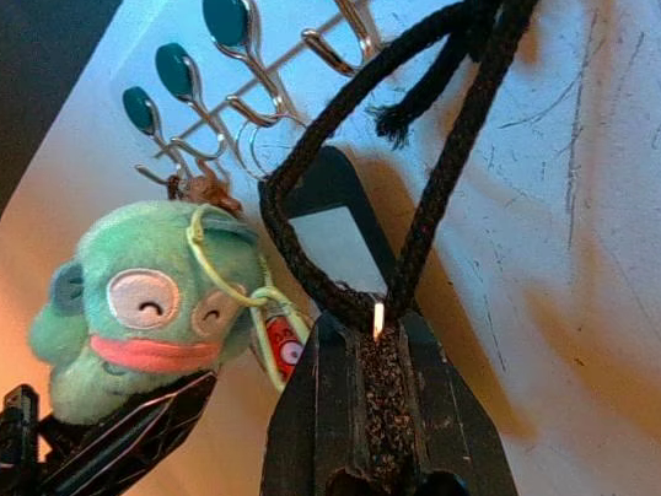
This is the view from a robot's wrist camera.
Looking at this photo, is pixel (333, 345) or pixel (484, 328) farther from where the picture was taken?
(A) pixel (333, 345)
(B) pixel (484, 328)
(B) pixel (484, 328)
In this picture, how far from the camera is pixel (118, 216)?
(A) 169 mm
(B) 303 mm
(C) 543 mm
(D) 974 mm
(A) 169 mm
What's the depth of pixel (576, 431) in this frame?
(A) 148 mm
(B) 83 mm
(A) 148 mm
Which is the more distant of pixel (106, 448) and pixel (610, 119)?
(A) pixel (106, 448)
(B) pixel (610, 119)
(A) pixel (106, 448)
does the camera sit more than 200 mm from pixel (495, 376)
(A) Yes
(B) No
(B) No
